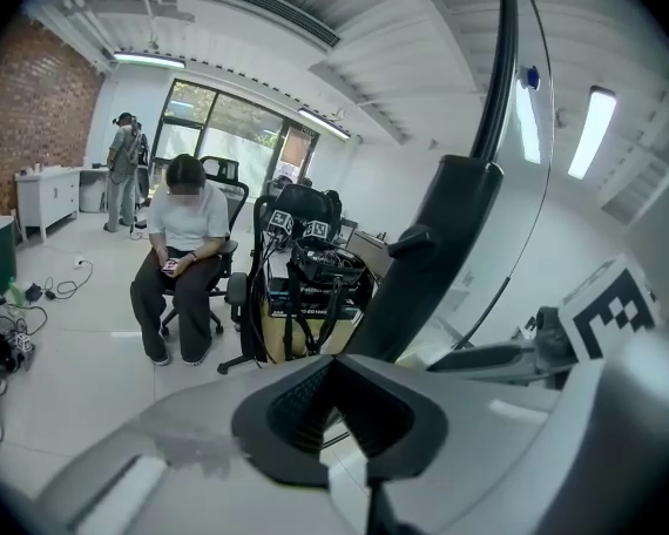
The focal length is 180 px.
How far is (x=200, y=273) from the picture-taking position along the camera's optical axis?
76.6cm

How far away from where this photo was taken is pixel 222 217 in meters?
0.84

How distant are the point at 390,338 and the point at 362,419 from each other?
5.5 cm

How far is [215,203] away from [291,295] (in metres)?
0.68

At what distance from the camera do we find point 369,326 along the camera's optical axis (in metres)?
0.13

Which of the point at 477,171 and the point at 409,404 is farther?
the point at 477,171

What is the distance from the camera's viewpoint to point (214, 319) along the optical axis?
3.419ft

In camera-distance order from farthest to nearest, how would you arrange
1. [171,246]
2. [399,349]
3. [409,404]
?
[171,246], [399,349], [409,404]

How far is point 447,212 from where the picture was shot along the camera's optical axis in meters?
0.09

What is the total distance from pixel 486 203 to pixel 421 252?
4.7 centimetres

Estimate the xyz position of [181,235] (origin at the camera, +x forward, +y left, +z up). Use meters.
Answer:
(0.763, 0.830, 0.172)

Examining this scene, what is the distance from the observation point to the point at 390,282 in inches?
4.52

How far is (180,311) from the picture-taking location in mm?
699

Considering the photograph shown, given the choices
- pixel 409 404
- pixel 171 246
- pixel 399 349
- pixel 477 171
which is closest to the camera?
pixel 409 404

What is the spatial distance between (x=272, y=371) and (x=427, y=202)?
130 millimetres

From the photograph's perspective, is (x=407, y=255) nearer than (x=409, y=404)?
No

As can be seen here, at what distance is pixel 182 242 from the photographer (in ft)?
2.56

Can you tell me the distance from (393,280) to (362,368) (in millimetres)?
57

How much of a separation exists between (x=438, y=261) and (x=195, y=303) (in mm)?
994

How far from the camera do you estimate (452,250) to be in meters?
0.09

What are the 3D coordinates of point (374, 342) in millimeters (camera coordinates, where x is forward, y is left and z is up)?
(127, -31, -56)

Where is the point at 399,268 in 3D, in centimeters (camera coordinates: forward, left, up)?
(11.0, -4.1, 0.0)

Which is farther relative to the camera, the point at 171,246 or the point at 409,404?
the point at 171,246
